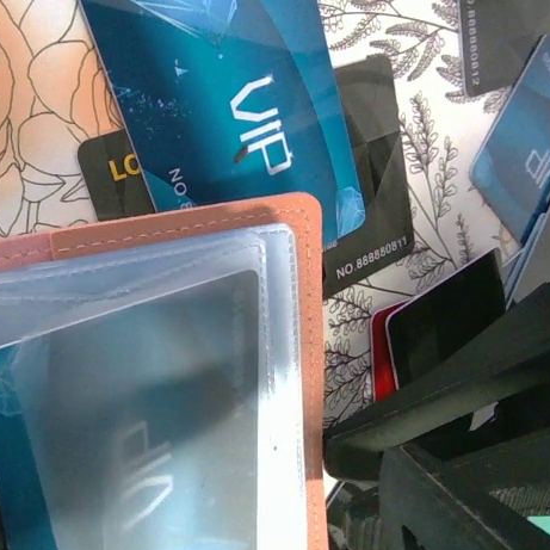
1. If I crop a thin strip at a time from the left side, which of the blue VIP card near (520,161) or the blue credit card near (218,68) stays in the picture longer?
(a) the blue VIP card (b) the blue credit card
a
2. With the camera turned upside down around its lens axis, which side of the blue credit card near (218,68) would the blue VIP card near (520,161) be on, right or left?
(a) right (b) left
b
